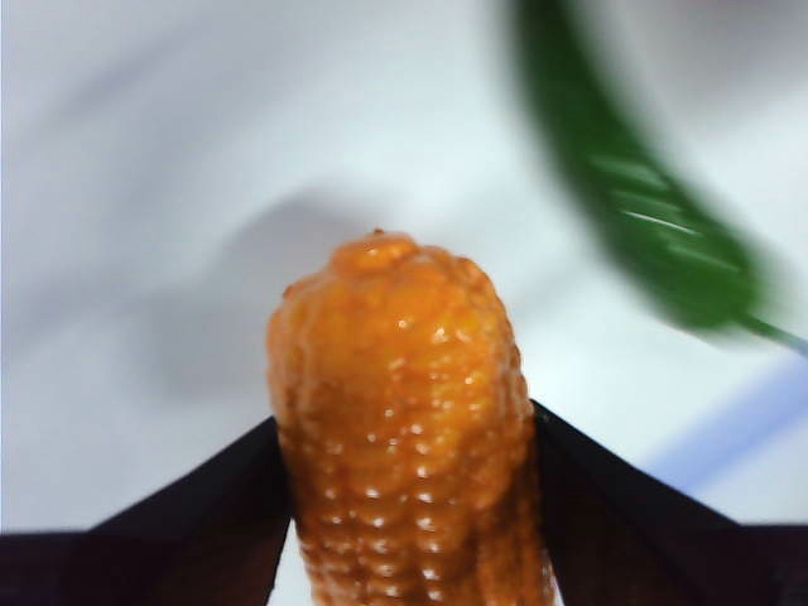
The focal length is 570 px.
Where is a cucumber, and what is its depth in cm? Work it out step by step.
Position in the image: (631, 190)
Edges: (513, 24), (736, 329)
Apparent size = sqrt((736 - 513)^2 + (329 - 24)^2) = 378 px
True size: about 12.1 cm
Distance = focal length * true size / apparent size = 570 * 12.1 / 378 = 18.2 cm
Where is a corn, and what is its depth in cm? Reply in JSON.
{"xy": [402, 431], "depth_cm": 9.2}
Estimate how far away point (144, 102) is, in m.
0.154
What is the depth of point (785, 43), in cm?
17.3
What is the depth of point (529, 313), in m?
0.185
